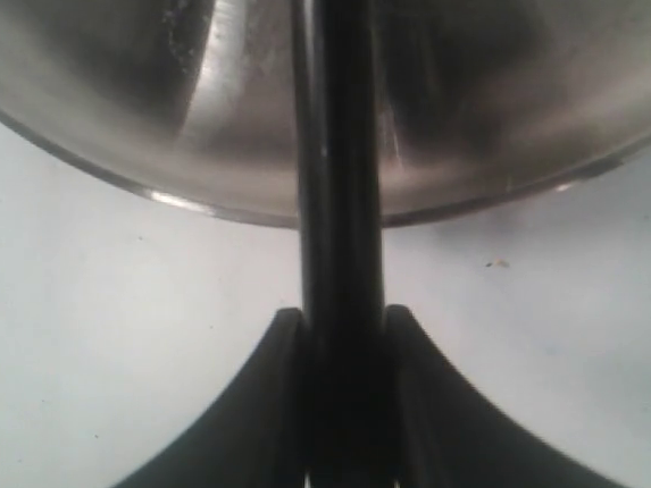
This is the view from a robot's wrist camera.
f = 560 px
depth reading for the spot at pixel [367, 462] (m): 0.097
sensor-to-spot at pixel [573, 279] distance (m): 0.156
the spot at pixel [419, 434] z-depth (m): 0.073
